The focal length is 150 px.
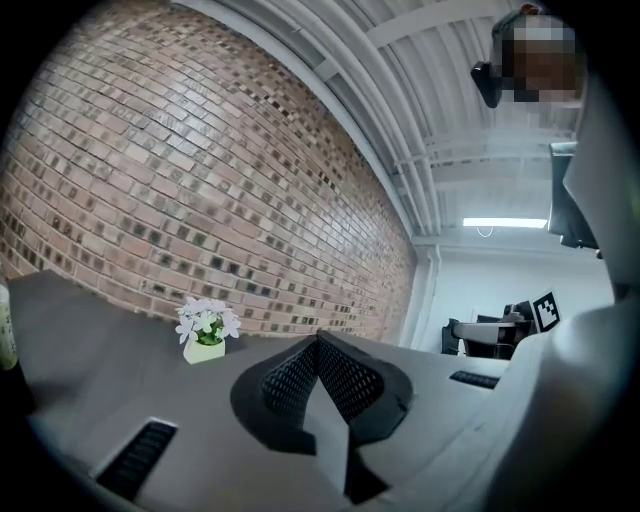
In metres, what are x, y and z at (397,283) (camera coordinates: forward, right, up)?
(2.119, 1.174, -0.421)

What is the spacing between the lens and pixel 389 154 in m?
1.663

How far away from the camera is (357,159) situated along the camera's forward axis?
119.8cm

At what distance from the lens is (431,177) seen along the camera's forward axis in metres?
1.334

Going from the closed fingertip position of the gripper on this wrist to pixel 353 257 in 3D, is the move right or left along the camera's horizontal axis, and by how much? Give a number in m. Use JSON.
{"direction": "right", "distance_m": 0.268}

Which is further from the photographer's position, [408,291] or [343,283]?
[408,291]

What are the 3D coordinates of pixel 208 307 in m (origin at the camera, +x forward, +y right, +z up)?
(0.356, -0.312, -0.146)

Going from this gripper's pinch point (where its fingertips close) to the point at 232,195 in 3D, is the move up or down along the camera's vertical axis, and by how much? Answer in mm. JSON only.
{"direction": "up", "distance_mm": 312}

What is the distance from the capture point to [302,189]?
821 millimetres

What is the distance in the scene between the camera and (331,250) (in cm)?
102.6

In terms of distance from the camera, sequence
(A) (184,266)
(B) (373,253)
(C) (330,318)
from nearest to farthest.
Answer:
1. (A) (184,266)
2. (C) (330,318)
3. (B) (373,253)

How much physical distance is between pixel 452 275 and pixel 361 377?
3.425 metres

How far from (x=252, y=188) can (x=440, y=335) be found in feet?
11.180

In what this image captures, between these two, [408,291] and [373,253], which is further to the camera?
[408,291]

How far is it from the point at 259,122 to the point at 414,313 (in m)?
3.616

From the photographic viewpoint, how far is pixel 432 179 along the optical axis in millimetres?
1355

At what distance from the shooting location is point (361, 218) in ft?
4.173

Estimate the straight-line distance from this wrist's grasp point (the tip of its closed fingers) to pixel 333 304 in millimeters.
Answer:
1022

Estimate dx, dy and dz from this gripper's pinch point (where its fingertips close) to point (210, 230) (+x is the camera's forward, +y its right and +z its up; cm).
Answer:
(41.4, -44.4, 15.4)

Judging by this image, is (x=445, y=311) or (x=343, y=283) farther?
(x=445, y=311)

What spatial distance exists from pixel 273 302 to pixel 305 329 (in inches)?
12.59

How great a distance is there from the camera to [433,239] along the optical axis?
229.6 cm

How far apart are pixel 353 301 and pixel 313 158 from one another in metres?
1.148

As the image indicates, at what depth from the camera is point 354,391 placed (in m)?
0.063

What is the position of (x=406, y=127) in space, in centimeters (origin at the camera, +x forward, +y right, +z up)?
(101.0, 78.5, 116.4)

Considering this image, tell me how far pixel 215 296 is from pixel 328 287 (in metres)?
0.693

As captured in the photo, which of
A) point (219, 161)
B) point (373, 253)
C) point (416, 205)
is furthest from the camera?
point (416, 205)
